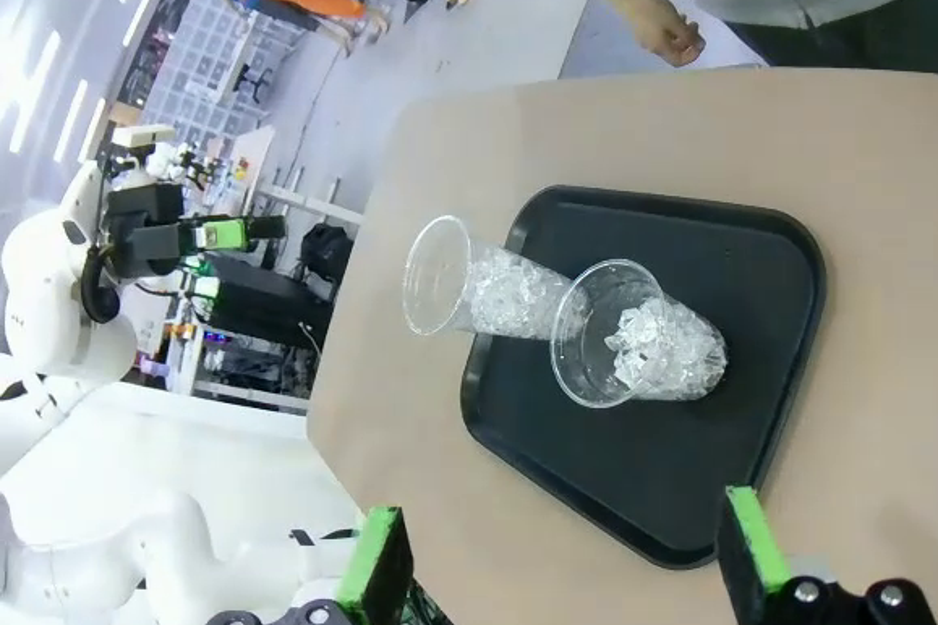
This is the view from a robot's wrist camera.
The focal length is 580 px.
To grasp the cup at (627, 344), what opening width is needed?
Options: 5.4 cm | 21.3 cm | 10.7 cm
10.7 cm
